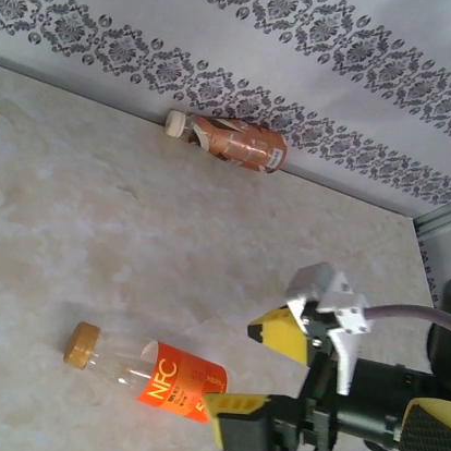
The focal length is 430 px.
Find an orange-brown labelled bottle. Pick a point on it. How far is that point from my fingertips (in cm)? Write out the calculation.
Where the fingertips would meet: at (189, 417), depth ≈ 9.4 cm
Orange-brown labelled bottle: at (169, 379), depth ≈ 38.4 cm
Ahead = object depth − fingertip depth = 38.4 − 9.4 = 29.0 cm
Right of the fingertips ≈ -1.5 cm
Down from the fingertips ≈ 7.2 cm
Straight-line distance = √(ahead² + right² + down²) = √(29.0² + (-1.5)² + 7.2²) = 29.9 cm
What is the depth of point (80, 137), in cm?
49.5
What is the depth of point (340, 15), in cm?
44.7
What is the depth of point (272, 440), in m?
0.289
